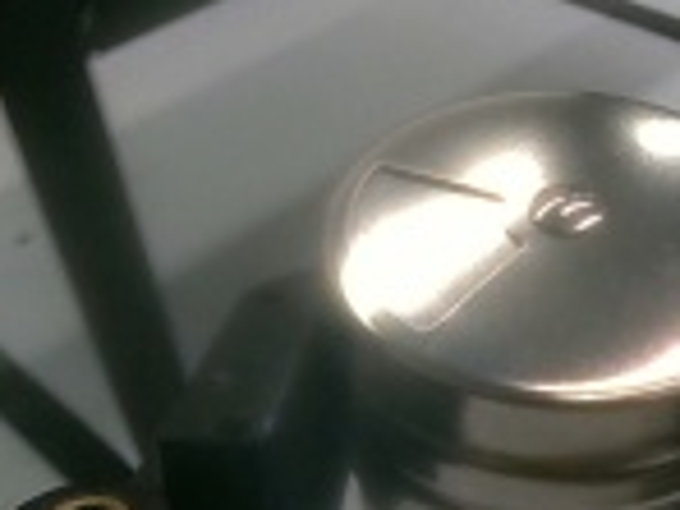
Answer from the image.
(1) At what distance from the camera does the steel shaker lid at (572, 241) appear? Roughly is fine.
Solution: ~3 inches
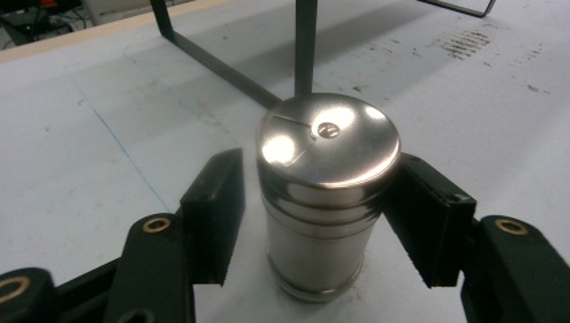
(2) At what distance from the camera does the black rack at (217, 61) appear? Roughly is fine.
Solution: ~11 inches
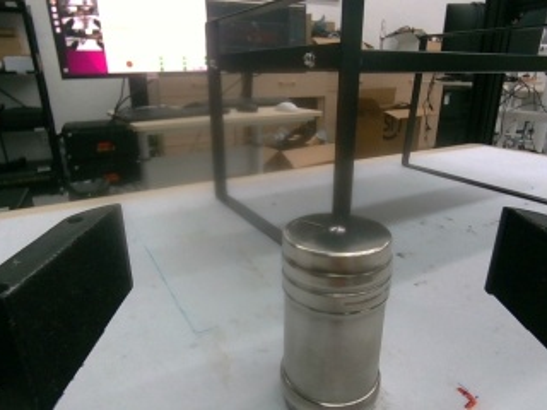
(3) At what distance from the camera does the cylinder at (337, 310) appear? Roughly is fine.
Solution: ~5 inches
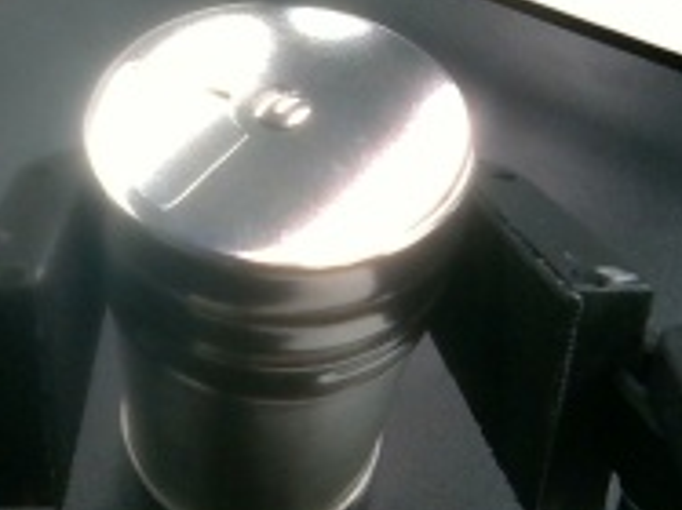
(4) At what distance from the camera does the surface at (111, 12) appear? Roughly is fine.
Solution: ~8 inches
